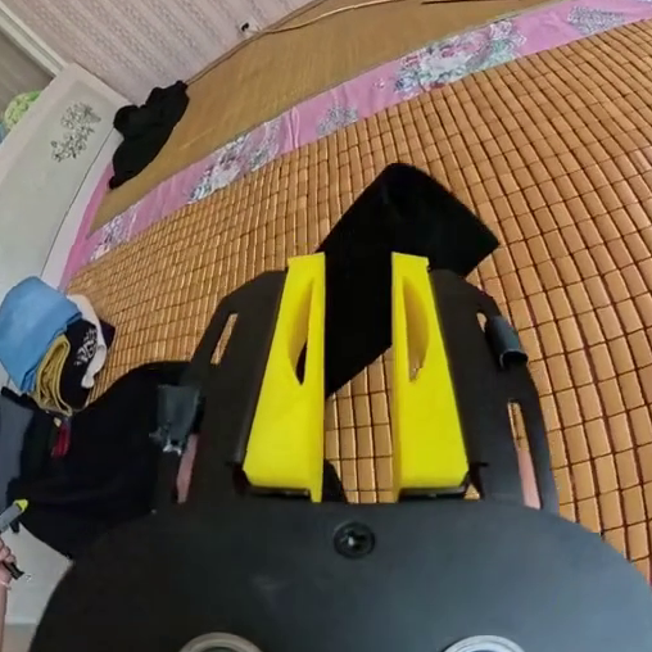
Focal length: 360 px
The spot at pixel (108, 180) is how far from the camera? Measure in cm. ~135.5 centimeters
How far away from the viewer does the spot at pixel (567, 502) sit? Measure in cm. ~28.7 centimeters
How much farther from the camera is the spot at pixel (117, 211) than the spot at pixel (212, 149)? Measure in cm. ~23.3 centimeters
